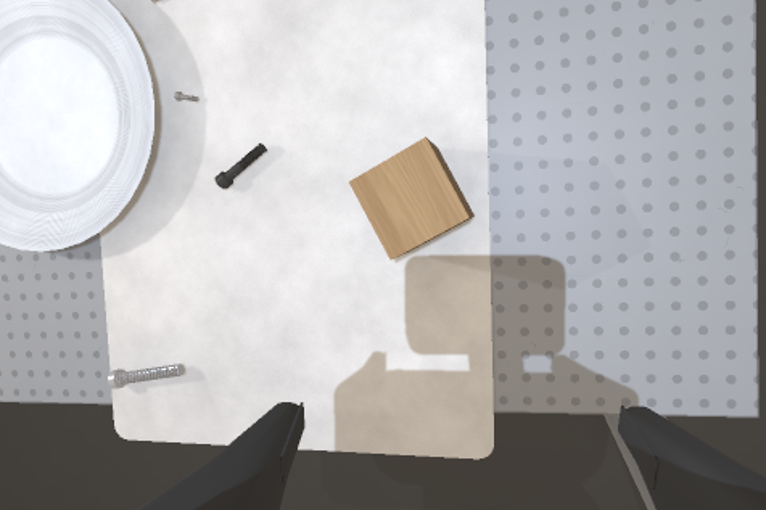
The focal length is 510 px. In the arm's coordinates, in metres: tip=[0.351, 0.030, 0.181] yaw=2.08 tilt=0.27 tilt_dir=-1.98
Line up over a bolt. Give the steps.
Bolt: at (238, 168)
Spot straight below the gripper: (492, 272)
Gap right in the picture: about -0.195 m
Gap up in the picture: about 0.078 m
Picture right, in the arm's axes = (cos(yaw), sin(yaw)) = (cos(2.08), sin(2.08)) = (-0.487, 0.873)
Picture up, in the arm's axes = (-sin(yaw), cos(yaw)) = (-0.873, -0.487)
Move = gap right * picture right + gap up * picture up = -0.195 * (-0.487, 0.873) + 0.078 * (-0.873, -0.487) = (0.027, -0.208) m
New position = tip + move = (0.351, 0.030) + (0.027, -0.208) = (0.378, -0.178) m
Distance to move = sqrt(0.027^2 + (-0.208)^2) = 0.210 m
Already lined up (within 0.02 m)? 0.210 >= 0.02, so no
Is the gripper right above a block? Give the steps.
Block: at (411, 198)
Spot straight below the gripper: (492, 272)
Gap right in the picture: about -0.050 m
Gap up in the picture: about 0.053 m
Picture right, in the arm's axes = (cos(yaw), sin(yaw)) = (cos(2.08), sin(2.08)) = (-0.487, 0.873)
Picture up, in the arm's axes = (-sin(yaw), cos(yaw)) = (-0.873, -0.487)
Move = gap right * picture right + gap up * picture up = -0.050 * (-0.487, 0.873) + 0.053 * (-0.873, -0.487) = (-0.022, -0.069) m
New position = tip + move = (0.351, 0.030) + (-0.022, -0.069) = (0.329, -0.039) m
Distance to move = sqrt((-0.022)^2 + (-0.069)^2) = 0.072 m
Lined up (within 0.02 m)? 0.072 >= 0.02, so no
